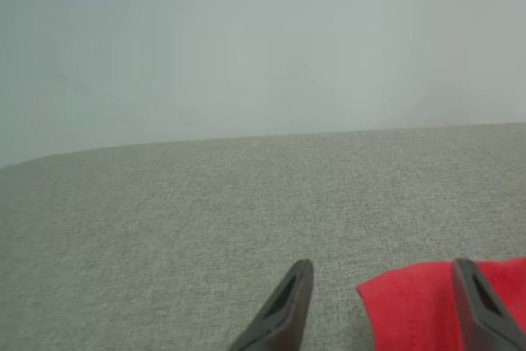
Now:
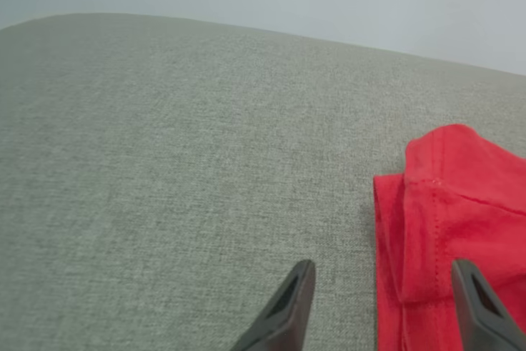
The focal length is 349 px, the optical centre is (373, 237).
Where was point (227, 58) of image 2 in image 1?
[169, 233]
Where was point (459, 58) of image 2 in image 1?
[459, 108]
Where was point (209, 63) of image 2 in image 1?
[142, 255]
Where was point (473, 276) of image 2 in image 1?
on the gripper
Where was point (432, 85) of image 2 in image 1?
[454, 205]
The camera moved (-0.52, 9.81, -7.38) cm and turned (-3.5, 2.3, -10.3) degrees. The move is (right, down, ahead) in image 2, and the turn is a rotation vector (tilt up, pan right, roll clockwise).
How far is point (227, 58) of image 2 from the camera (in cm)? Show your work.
Same point in image 1: (169, 233)
Lens distortion: small
With the camera's turn undone = (169, 233) rotated by (3.5, -2.3, 10.3) degrees = (155, 173)
Parallax in y = 173 - 58 = 115 px
Pixels from centre = 173 - 237 = -64 px
Depth = (focal length * move down - pixels from centre * move ahead) / parallax = (349 * 9.81 - (-64) * (-7.38)) / 115 = (3423.69 - 472.32) / 115 = 2951.37 / 115 = 25.7 cm
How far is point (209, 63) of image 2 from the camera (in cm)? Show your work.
Same point in image 1: (142, 255)
Lens distortion: small
With the camera's turn undone = (142, 255) rotated by (3.5, -2.3, 10.3) degrees = (123, 190)
Parallax in y = 190 - 63 = 127 px
Pixels from centre = 190 - 237 = -47 px
Depth = (focal length * move down - pixels from centre * move ahead) / parallax = (349 * 9.81 - (-47) * (-7.38)) / 127 = (3423.69 - 346.86) / 127 = 3076.83 / 127 = 24.2 cm
